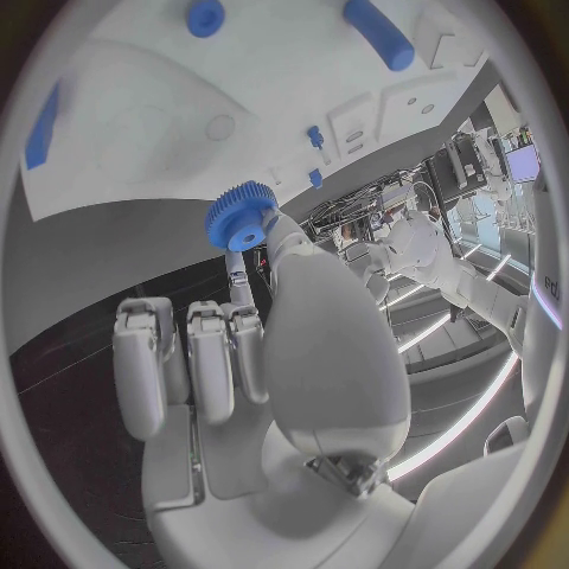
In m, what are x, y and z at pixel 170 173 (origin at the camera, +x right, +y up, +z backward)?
(-0.099, 0.081, -0.111)

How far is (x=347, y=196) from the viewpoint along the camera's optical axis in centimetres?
54.0

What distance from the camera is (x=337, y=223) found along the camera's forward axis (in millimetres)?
679

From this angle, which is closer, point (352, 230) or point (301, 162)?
point (301, 162)

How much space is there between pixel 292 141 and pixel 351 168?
0.228 metres

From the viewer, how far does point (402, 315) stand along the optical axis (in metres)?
3.684

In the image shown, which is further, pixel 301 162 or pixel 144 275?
pixel 144 275

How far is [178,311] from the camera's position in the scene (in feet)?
2.327

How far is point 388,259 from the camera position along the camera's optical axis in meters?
0.263

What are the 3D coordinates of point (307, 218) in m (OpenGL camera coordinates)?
(0.131, 0.245, -0.706)

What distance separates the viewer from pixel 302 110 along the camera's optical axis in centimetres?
11.2

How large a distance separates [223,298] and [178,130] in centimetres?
87.5

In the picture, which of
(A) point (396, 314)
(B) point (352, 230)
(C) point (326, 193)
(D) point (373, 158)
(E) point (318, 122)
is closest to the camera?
(E) point (318, 122)

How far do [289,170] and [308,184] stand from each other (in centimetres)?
9.9

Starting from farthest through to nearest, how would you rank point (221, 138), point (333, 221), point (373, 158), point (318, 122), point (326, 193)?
point (333, 221)
point (326, 193)
point (373, 158)
point (318, 122)
point (221, 138)

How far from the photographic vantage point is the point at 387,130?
16.2 cm

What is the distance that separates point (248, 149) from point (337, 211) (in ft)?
1.934

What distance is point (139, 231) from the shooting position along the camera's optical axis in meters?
0.159

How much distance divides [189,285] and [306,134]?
2.660 feet

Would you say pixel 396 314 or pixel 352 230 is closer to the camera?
pixel 352 230

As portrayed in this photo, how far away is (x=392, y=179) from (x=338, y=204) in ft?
0.789

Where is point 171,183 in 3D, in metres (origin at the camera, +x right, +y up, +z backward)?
(-0.105, 0.079, -0.123)

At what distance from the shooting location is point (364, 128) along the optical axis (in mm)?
148
